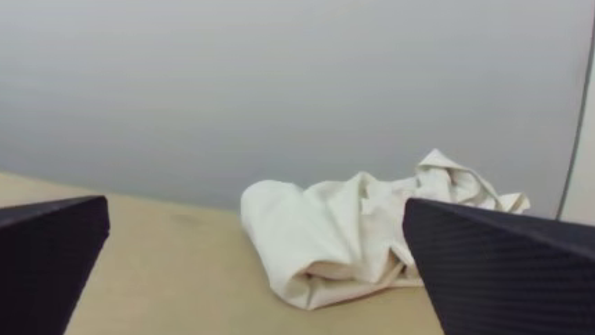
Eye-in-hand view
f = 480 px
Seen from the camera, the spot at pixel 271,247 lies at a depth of 41.4 centimetres.
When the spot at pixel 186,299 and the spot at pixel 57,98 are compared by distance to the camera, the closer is the spot at pixel 186,299.
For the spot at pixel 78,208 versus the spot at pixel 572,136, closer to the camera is the spot at pixel 78,208.
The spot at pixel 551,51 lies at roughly 68.0 centimetres from the camera.
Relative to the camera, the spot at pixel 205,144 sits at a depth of 66.9 centimetres.
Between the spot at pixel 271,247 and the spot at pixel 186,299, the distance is 8.8 centimetres.
